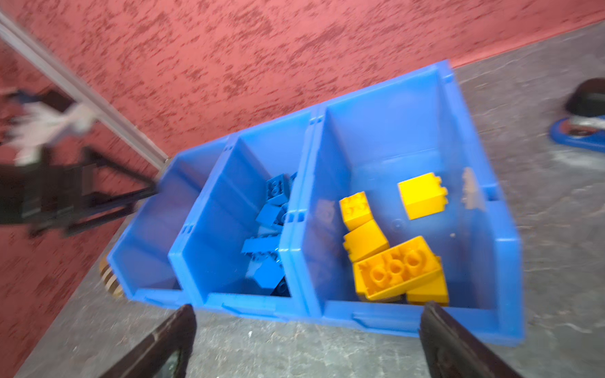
> How far back from the lens is the yellow bricks at (x=396, y=268), in cm?
About 20.4 centimetres
> If I'm looking through this camera, how far away is the surface at (x=233, y=325), in cm?
About 30.6 centimetres
> i need the depth for the surface at (x=230, y=124)
Report lengths in cm.
About 65.1 centimetres
> The surface at (x=268, y=266) nearer to the lens than the surface at (x=470, y=8)? Reply YES or NO.
YES
> Is the surface at (x=475, y=348) farther from the camera than the surface at (x=83, y=253), or is it the other way around?
The surface at (x=83, y=253)
> How far is the surface at (x=326, y=249) from where the picture was taken, in cm?
About 23.4 centimetres
